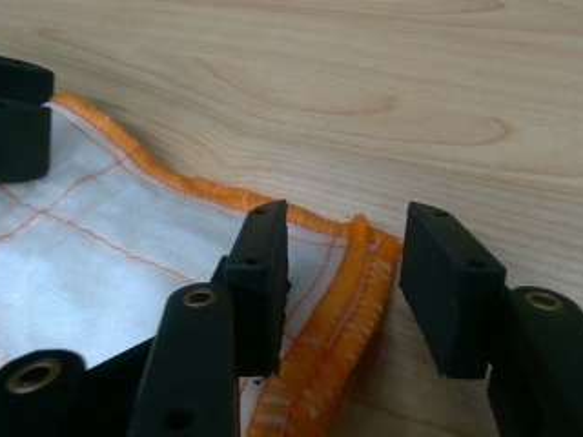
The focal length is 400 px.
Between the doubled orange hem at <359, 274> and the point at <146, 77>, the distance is 15.3 centimetres.
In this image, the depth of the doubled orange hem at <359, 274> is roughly 9.8 centimetres.
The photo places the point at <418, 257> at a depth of 8.5 centimetres.
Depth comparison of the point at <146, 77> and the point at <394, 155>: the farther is the point at <146, 77>.
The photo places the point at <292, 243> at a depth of 11.1 centimetres.
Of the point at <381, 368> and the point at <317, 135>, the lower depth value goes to the point at <381, 368>.
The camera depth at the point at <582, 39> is 14.3 centimetres.
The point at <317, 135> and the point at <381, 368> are 8.6 centimetres apart.
